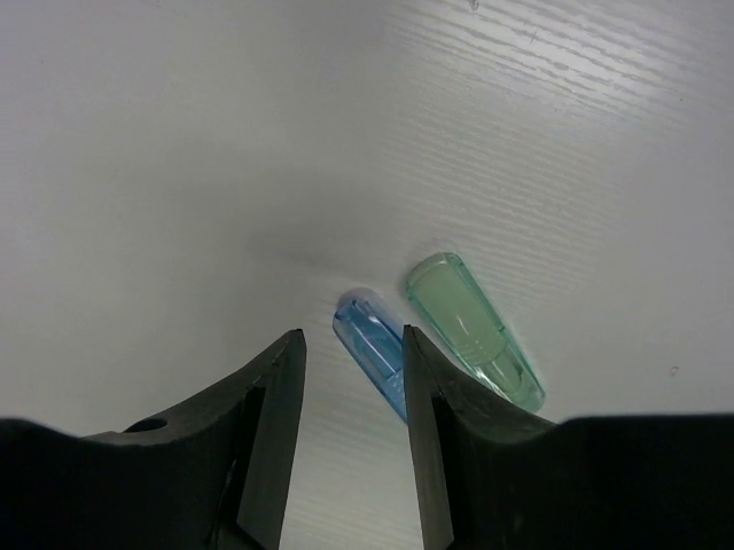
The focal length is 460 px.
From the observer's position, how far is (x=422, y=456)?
0.308 feet

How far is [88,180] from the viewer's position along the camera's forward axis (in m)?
0.191

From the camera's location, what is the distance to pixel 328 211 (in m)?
0.190

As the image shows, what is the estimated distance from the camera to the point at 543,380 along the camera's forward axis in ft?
0.687

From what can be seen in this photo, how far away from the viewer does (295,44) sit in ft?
0.563

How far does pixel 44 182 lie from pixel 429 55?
0.169 m

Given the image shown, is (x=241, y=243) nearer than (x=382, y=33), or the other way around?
(x=382, y=33)

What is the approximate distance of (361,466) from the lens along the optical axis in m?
0.228

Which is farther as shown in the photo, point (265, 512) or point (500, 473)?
point (265, 512)

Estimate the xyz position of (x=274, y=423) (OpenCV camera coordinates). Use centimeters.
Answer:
(-2.1, 3.1, 9.8)

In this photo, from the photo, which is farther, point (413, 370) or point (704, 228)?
point (704, 228)

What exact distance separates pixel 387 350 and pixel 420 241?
0.049m

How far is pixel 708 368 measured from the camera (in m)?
0.204

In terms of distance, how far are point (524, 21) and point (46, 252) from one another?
22.2cm

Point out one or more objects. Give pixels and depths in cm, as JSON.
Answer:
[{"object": "mint-green marker", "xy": [470, 328], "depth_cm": 18.8}, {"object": "blue marker", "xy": [375, 347], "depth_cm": 19.6}]

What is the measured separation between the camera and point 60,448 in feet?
0.122

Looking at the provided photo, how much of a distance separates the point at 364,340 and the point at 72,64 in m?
0.161

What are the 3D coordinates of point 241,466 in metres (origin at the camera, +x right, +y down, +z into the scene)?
(-0.021, 0.031, 0.075)
